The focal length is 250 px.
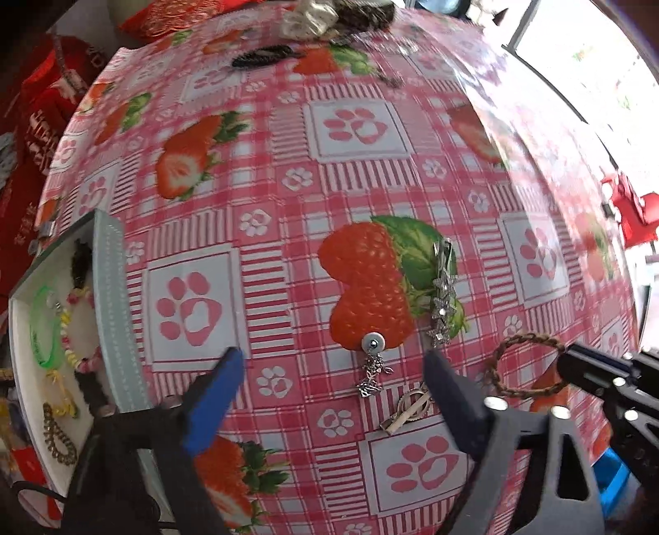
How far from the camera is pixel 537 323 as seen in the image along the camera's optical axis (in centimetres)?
14.1

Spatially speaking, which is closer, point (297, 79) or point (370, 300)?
point (370, 300)

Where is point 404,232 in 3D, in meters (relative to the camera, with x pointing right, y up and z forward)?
(0.045, 0.030, 0.152)

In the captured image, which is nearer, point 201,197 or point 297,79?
point 201,197

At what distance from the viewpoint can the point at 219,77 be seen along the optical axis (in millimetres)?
186

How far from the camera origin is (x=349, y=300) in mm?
142

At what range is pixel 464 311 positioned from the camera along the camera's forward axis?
0.142 meters

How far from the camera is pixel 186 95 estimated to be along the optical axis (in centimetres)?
18.0

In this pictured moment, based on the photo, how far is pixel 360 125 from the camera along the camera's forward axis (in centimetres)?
17.0

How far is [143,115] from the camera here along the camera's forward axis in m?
0.176

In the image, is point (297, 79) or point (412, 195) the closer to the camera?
point (412, 195)

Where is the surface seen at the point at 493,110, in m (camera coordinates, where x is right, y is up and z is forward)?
(0.176, 0.187, 0.189)

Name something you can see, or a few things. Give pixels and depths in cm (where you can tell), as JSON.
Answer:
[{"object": "silver dangle earring", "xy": [372, 362], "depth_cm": 13.4}, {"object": "beige hair clip", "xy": [406, 414], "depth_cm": 12.3}, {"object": "white tray", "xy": [111, 300]}, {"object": "star hair clip", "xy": [444, 302], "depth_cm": 13.5}]

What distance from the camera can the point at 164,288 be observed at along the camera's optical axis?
13.9 centimetres

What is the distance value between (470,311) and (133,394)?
0.214 m

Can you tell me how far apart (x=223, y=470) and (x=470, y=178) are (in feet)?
0.882

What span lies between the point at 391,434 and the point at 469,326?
0.080 meters

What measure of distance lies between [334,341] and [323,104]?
0.184 metres
